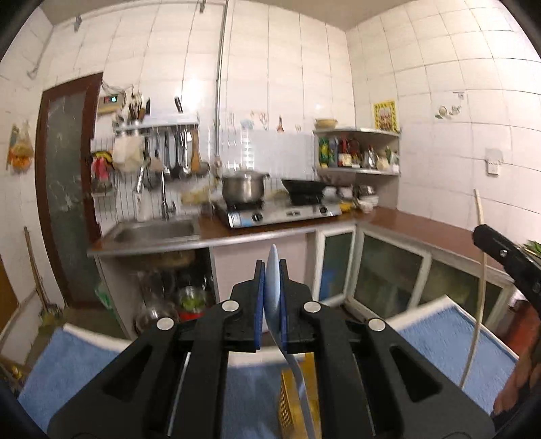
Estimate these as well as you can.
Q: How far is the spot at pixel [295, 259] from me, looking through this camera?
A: 121 cm
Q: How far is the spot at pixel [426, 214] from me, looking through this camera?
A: 127 cm
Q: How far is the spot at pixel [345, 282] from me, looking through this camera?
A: 137 cm
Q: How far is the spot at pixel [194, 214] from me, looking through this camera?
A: 137 cm
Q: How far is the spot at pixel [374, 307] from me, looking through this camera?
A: 117 cm
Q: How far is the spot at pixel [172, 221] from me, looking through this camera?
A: 119 cm
